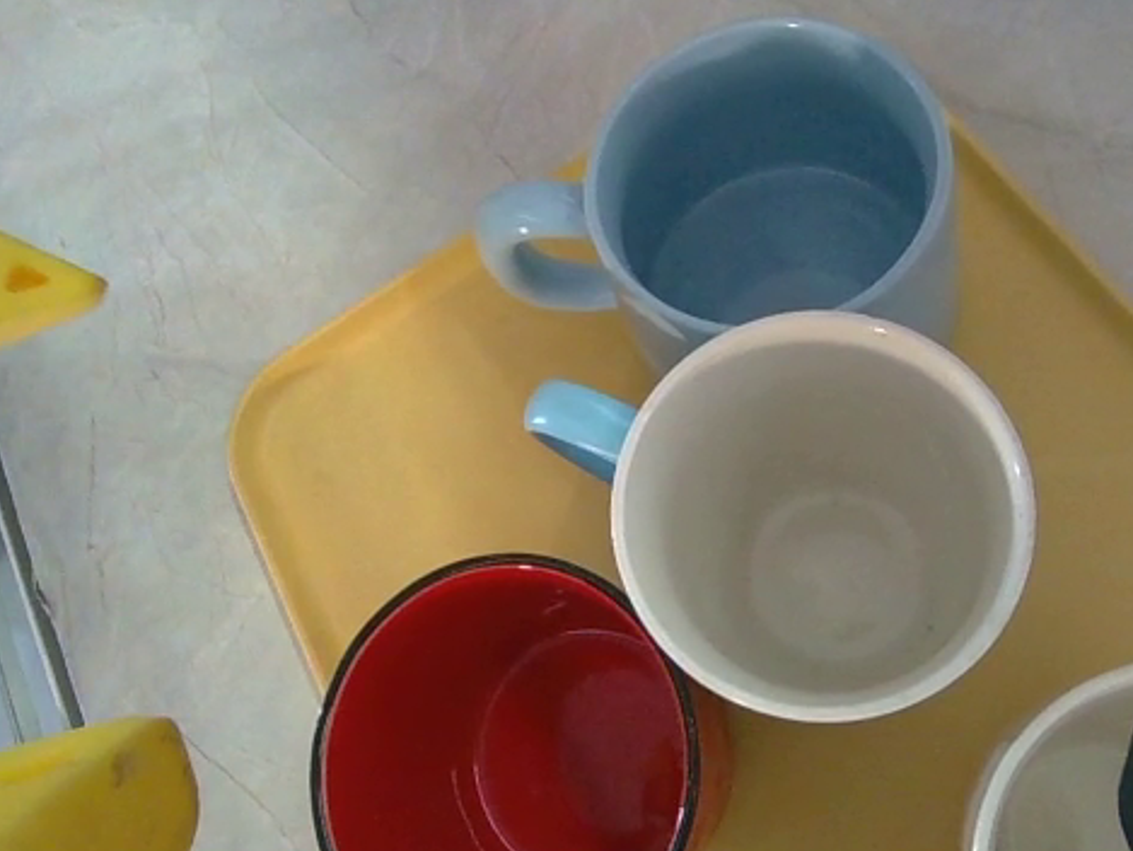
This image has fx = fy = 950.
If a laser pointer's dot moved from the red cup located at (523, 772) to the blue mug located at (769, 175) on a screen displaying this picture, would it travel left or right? Right.
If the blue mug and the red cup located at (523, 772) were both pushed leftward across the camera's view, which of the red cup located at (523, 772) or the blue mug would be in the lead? The red cup.
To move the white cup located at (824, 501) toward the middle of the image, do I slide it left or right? Left.
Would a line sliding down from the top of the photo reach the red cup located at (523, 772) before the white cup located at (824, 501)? No.
